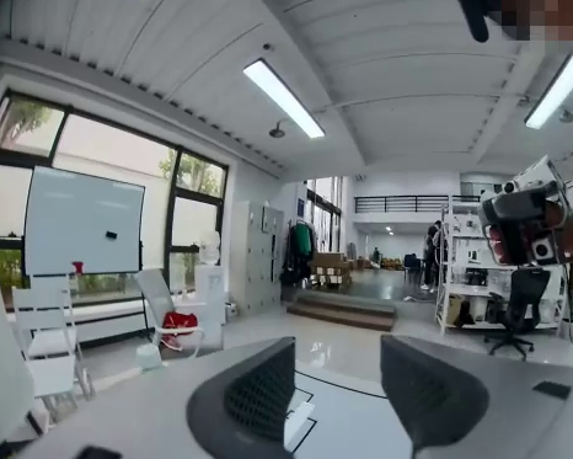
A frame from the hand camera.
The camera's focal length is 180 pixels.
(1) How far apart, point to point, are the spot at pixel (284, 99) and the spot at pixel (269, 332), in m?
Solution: 2.671 m
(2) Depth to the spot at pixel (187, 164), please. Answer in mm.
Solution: 2847 mm
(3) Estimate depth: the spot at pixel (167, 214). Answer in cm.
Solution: 261.6 cm
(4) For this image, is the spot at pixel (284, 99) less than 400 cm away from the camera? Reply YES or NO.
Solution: YES
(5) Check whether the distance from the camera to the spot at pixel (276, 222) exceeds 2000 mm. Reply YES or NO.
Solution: YES
